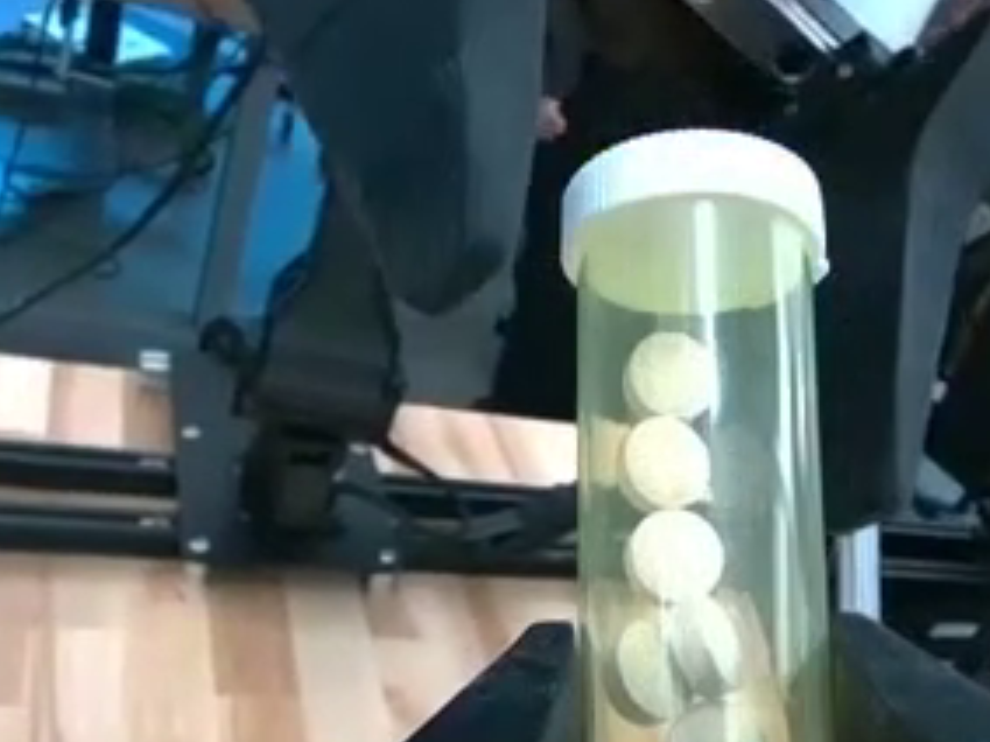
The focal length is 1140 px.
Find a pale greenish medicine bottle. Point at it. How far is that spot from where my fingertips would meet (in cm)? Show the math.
Where the fingertips would meet: pixel (690, 675), depth ≈ 11.0 cm
Pale greenish medicine bottle: pixel (694, 204), depth ≈ 10.4 cm
Forward = object depth − fingertip depth = 10.4 − 11.0 = -0.6 cm
Right of the fingertips ≈ 0.0 cm
Down from the fingertips ≈ -4.4 cm
Straight-line distance = √(forward² + right² + down²) = √((-0.6)² + 0.0² + (-4.4)²) = 4.4 cm
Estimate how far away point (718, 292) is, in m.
0.103
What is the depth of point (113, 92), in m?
2.812
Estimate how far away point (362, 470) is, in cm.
72.6
